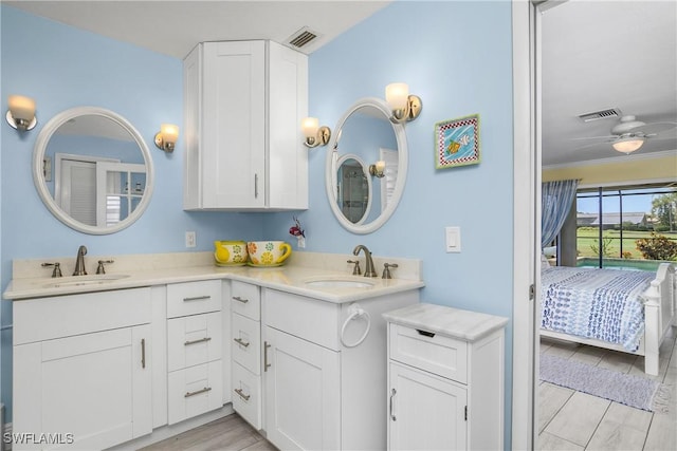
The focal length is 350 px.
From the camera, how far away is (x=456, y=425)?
1.21 m

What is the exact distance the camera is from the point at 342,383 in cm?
143

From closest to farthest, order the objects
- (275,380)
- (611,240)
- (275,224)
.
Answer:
1. (275,380)
2. (275,224)
3. (611,240)

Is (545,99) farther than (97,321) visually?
Yes

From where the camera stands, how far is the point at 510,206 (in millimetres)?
1471

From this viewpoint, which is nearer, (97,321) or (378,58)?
(97,321)

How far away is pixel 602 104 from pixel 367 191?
2.87 metres

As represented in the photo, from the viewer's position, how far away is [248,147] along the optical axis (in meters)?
2.36

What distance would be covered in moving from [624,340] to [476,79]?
9.40 ft

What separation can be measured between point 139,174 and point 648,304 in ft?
14.0

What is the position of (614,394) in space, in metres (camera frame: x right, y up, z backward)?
(2.01, -1.23, -2.53)

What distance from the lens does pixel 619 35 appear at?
221 cm

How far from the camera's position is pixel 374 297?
1.56 m

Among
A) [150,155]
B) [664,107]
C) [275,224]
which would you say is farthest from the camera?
[664,107]

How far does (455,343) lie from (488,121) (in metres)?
0.97

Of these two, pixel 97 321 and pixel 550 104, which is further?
pixel 550 104

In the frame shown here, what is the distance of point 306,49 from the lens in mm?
2447

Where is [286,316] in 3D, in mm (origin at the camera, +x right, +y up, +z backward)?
(-254, -441, -1680)

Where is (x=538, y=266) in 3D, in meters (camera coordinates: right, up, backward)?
(0.86, -0.18, -1.48)

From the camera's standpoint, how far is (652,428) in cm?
211

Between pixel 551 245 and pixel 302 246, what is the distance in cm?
576

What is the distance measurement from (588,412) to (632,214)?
4894mm

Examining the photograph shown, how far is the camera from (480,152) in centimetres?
156
